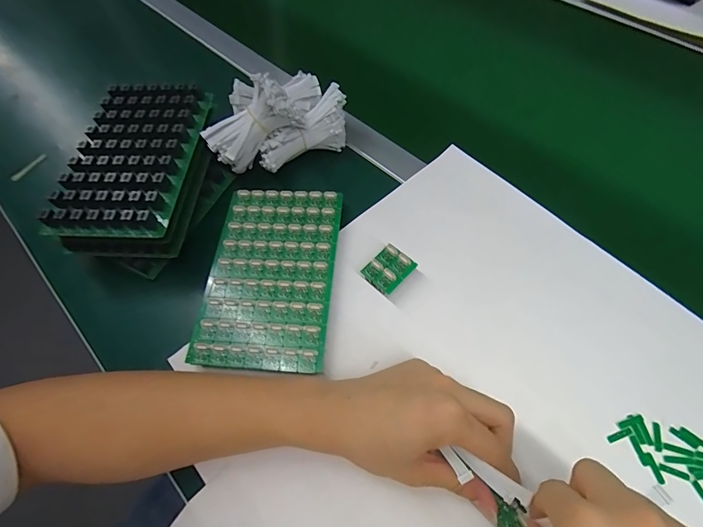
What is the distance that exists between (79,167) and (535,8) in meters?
0.786

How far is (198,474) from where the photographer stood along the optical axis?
0.295m

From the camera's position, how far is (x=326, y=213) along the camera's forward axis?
1.288 ft

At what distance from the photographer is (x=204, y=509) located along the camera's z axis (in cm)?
29.7

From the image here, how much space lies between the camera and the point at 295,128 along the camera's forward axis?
418 millimetres

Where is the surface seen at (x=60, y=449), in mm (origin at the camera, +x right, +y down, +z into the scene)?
(-203, 130, 264)

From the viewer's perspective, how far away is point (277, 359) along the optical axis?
32.6cm

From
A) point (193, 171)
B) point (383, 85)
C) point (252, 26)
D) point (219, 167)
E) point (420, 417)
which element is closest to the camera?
point (420, 417)

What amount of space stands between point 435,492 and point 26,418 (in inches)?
11.80

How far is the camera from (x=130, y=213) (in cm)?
33.4

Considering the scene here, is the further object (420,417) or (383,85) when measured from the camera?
(383,85)

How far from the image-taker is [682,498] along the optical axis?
0.888 feet

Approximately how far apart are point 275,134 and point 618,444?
0.420 meters

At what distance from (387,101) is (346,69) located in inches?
7.40

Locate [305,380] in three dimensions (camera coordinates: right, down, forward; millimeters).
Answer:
(-35, 90, 290)

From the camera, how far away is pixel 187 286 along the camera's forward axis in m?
0.402

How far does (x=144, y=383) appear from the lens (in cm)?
29.5

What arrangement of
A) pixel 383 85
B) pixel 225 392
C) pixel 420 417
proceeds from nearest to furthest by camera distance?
1. pixel 420 417
2. pixel 225 392
3. pixel 383 85

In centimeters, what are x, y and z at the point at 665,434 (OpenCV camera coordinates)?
(24.1, 13.1, 29.0)

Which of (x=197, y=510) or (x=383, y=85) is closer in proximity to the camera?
(x=197, y=510)

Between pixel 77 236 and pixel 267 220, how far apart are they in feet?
0.571

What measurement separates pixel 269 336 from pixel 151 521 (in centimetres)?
27.5
